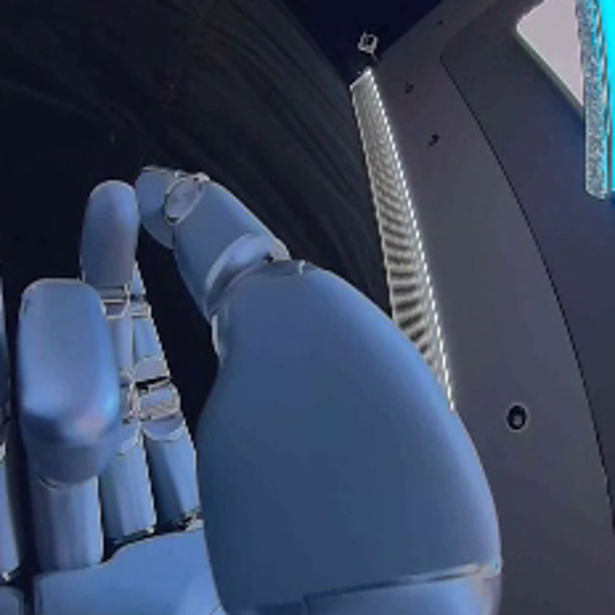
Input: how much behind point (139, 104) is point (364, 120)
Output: 169 centimetres
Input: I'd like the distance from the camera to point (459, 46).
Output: 211 centimetres
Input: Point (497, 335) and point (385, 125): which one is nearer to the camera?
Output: point (497, 335)
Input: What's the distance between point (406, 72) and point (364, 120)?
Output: 43 centimetres
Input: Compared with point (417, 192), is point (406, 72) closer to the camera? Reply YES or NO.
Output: NO
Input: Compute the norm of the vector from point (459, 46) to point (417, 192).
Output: 95 centimetres
